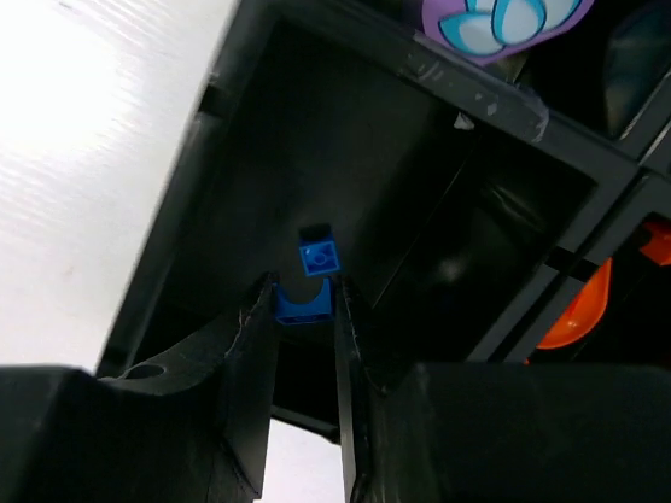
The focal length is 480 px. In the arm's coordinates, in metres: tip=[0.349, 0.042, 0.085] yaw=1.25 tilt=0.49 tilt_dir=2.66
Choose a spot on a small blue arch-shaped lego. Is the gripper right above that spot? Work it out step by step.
Small blue arch-shaped lego: pixel (320, 310)
Spot straight below the gripper: (306, 282)
Error right in the image ≈ 0.003 m
Error up in the image ≈ -0.001 m
Image right, in the arm's axes = (cos(yaw), sin(yaw)) = (cos(1.25), sin(1.25)) = (0.315, 0.949)
Image up, in the arm's axes = (-sin(yaw), cos(yaw)) = (-0.949, 0.315)
Move = error right * image right + error up * image up = 0.003 * (0.315, 0.949) + (-0.001) * (-0.949, 0.315) = (0.002, 0.003) m
Target = tip + move = (0.349, 0.042) + (0.002, 0.003) = (0.351, 0.045) m
Length of the move = sqrt(0.002^2 + 0.003^2) = 0.004 m
Lined up (within 0.02 m)? 0.004 < 0.02, so yes
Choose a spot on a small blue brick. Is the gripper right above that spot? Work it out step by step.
Small blue brick: pixel (318, 253)
Spot straight below the gripper: (306, 282)
Error right in the image ≈ 0.007 m
Error up in the image ≈ -0.022 m (measured in the arm's xy plane; from this camera angle, the point appears above the landing spot)
Image right, in the arm's axes = (cos(yaw), sin(yaw)) = (cos(1.25), sin(1.25)) = (0.315, 0.949)
Image up, in the arm's axes = (-sin(yaw), cos(yaw)) = (-0.949, 0.315)
Move = error right * image right + error up * image up = 0.007 * (0.315, 0.949) + (-0.022) * (-0.949, 0.315) = (0.023, 0.000) m
Target = tip + move = (0.349, 0.042) + (0.023, 0.000) = (0.372, 0.042) m
Length of the move = sqrt(0.023^2 + 0.000^2) = 0.023 m
Lined up (within 0.02 m)? 0.023 >= 0.02, so no
